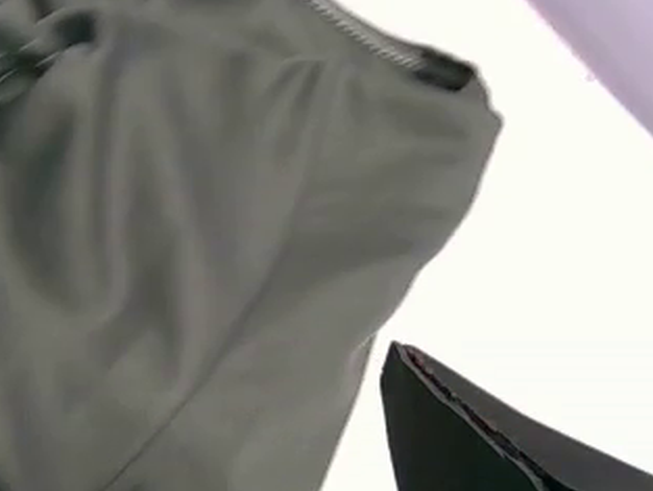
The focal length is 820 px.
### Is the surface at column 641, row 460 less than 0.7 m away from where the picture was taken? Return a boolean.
True

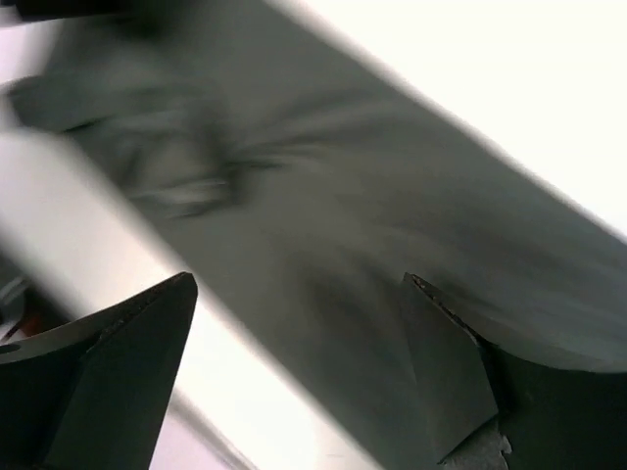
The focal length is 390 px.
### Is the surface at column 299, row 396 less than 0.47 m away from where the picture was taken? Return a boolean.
True

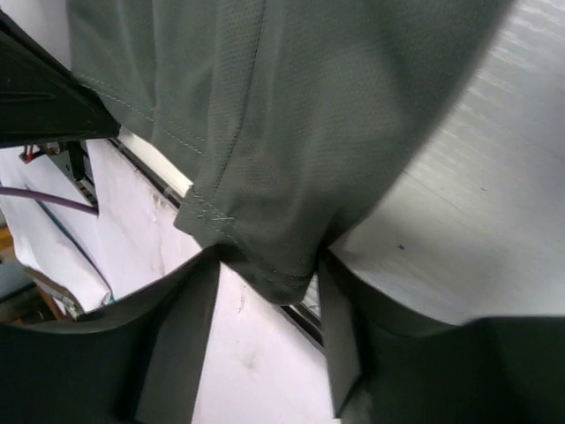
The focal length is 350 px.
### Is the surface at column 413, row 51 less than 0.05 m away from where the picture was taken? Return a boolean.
False

